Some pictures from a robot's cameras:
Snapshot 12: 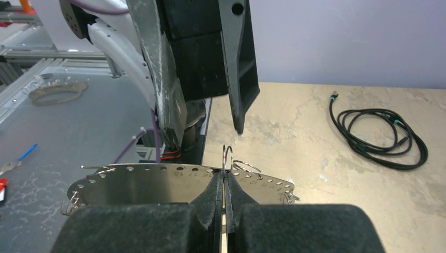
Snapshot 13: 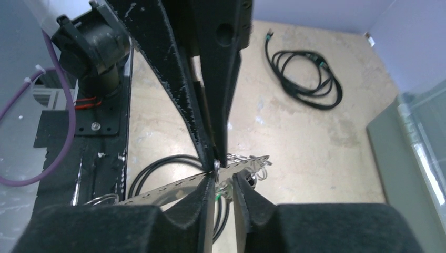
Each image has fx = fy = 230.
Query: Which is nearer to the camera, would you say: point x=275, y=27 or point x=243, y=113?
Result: Looks like point x=243, y=113.
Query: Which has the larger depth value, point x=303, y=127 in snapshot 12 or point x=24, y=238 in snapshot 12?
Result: Point x=303, y=127 in snapshot 12 is the more distant one.
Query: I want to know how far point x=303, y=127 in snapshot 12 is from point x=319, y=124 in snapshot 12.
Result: roughly 0.043 meters
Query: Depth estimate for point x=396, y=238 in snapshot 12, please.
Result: 0.376 meters.
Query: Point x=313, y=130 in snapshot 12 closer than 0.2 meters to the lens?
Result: no
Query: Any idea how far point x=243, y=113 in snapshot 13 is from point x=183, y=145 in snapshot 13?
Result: Around 0.144 meters, point to point.
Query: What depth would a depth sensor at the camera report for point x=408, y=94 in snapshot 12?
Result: Looks like 0.647 meters.
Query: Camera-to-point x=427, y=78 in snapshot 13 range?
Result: Somewhere near 0.604 meters.
